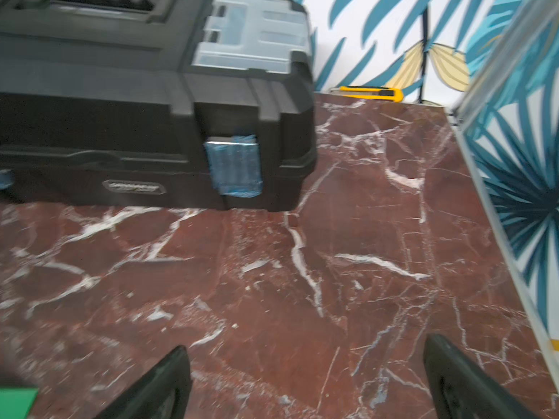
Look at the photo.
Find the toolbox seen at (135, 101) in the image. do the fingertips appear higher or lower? In the image, the fingertips appear lower than the toolbox seen at (135, 101).
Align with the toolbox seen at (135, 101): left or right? Left, that's it.
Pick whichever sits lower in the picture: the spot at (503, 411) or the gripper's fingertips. The spot at (503, 411) is lower in the picture.
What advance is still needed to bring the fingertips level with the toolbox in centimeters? 15cm more.
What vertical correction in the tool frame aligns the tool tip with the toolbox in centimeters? Just 7cm up.
